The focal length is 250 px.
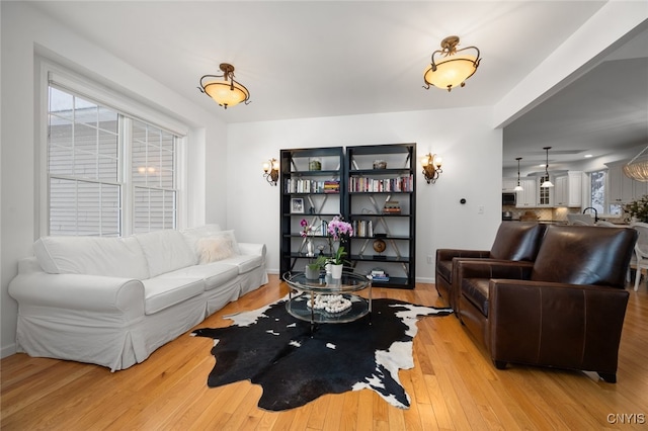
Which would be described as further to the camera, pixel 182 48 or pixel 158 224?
pixel 158 224

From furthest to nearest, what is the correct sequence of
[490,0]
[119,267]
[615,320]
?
[119,267], [490,0], [615,320]

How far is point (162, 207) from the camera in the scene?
3650 mm

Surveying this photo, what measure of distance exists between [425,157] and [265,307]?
315cm

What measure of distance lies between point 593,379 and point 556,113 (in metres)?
4.02

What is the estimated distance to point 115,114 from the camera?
9.67 feet

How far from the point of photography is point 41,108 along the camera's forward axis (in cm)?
218

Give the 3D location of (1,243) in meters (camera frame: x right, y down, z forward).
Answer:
(-2.38, 0.21, 1.86)

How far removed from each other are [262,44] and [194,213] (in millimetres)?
2794

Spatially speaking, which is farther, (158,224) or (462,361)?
(158,224)

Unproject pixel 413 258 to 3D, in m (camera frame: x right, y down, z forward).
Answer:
(1.28, 0.62, 3.61)

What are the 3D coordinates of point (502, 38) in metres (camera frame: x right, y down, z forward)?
(1.63, -1.61, 2.30)

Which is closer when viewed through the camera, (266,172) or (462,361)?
(462,361)

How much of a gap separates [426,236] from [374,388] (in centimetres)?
285

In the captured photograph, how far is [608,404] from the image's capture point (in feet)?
4.77

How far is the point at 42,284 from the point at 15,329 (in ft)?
1.62

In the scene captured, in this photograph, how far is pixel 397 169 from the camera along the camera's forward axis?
3723 mm

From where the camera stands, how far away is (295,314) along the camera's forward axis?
2338 millimetres

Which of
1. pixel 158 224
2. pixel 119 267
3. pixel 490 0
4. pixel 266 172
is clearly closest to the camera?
pixel 490 0

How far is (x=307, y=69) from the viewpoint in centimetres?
284

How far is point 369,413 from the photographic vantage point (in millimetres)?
1384

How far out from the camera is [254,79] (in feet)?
10.1

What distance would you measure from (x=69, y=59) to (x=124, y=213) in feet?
5.23
